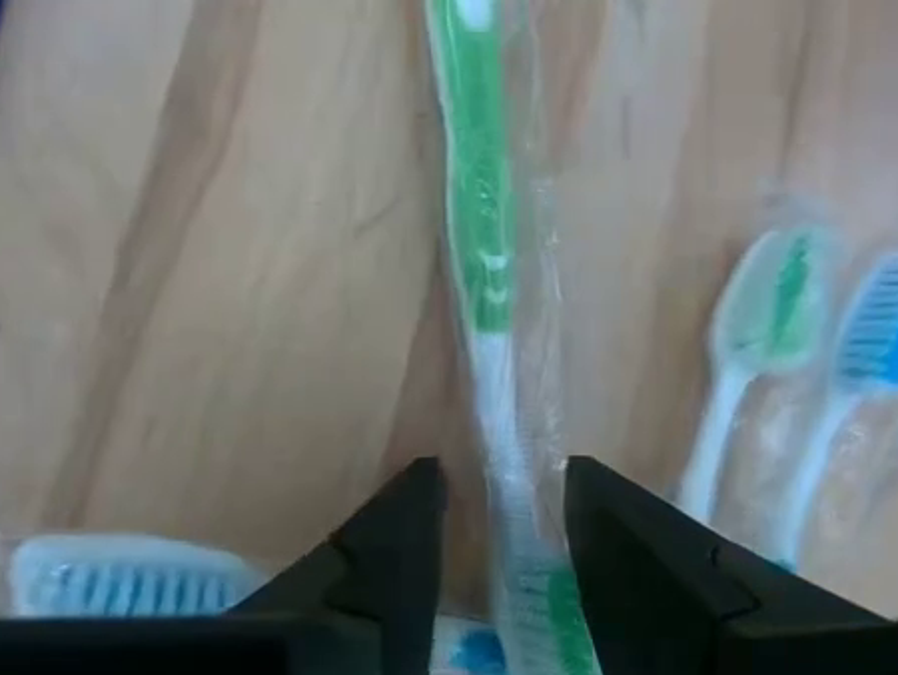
Q: What about the handle seen at [697, 470], within 7 cm of the jaw tips? Return a boolean.
A: true
Q: To get my fingers lined up with the green-and-white toothbrush seen at [555, 672], which way and how far do I move sideways, in centimetres?
A: right by 1.0 cm
Q: Could you estimate how far the green-and-white toothbrush seen at [555, 672] is from the camera, in centimetres?
A: about 11.0 cm
